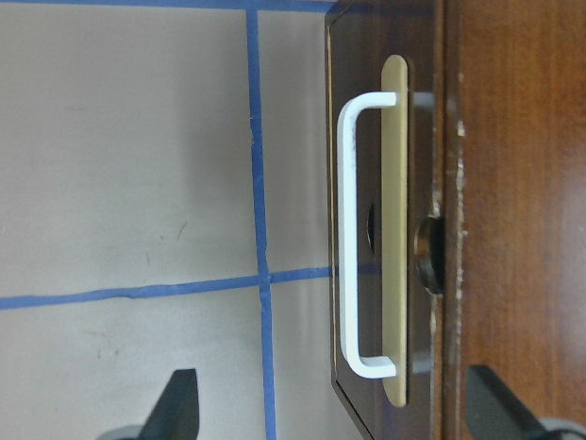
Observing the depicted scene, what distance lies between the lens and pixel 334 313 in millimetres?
411

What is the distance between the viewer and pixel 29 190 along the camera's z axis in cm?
35.5

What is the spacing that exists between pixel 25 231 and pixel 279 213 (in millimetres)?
212

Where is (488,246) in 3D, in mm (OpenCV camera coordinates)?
(92, 13, 207)

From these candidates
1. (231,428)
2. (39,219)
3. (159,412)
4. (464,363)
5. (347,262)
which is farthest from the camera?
(231,428)

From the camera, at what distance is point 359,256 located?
29.9 cm

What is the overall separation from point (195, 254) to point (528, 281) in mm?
268

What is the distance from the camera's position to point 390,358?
0.867 ft

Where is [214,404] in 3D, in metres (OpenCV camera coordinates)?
(-0.073, 0.173, 0.411)

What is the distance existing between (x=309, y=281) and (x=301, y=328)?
0.05 metres

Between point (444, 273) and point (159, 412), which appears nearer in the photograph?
point (159, 412)

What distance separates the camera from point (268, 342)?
41.5 centimetres

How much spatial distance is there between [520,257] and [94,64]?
338mm

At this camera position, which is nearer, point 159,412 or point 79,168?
point 159,412

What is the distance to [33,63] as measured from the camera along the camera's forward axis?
0.34m

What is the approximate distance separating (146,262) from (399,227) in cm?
23.4

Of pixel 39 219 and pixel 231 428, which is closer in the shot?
pixel 39 219

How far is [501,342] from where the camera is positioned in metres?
0.21

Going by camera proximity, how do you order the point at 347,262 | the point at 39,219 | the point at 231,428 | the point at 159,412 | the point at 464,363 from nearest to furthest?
the point at 159,412 < the point at 464,363 < the point at 347,262 < the point at 39,219 < the point at 231,428

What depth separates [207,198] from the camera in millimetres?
387

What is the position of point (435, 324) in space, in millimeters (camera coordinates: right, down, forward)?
(72, 53, 220)

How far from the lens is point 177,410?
0.399ft

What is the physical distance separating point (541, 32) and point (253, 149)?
0.24 meters
